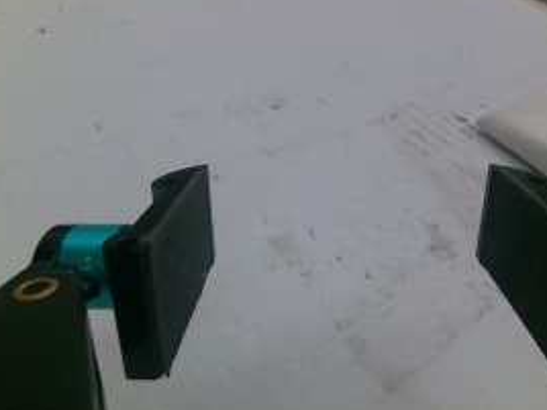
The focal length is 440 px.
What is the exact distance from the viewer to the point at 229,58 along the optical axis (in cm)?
28.8

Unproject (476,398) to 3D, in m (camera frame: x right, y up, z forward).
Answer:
(0.072, -0.069, 0.152)

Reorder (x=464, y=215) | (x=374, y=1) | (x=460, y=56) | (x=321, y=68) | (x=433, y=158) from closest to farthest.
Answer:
1. (x=464, y=215)
2. (x=433, y=158)
3. (x=321, y=68)
4. (x=460, y=56)
5. (x=374, y=1)

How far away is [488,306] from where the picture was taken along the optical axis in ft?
0.592

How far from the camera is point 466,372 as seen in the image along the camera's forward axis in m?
0.159

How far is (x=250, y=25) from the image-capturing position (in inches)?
12.84

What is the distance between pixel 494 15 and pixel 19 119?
0.454 meters

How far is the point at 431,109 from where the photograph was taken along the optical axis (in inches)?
11.28

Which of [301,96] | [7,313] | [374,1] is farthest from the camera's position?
[374,1]

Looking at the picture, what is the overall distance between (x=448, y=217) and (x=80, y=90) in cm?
20.1

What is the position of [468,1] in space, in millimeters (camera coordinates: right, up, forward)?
(214, 225, 463)

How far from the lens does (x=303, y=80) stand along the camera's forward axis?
11.16 inches

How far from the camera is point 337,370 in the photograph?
15.3 cm

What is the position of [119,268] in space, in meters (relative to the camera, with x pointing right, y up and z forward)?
(-0.025, -0.010, 0.074)

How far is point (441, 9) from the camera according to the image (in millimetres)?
430

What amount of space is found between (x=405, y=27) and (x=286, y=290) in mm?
300

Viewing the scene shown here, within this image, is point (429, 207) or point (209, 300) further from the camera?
point (429, 207)

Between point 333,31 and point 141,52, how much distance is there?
0.498 ft

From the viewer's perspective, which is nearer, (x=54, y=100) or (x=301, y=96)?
(x=54, y=100)

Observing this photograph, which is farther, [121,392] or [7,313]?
[121,392]

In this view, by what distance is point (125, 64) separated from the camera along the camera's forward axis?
0.263 meters

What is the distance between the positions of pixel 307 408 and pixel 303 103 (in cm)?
17.7

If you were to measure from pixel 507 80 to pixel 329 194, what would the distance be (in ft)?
0.743
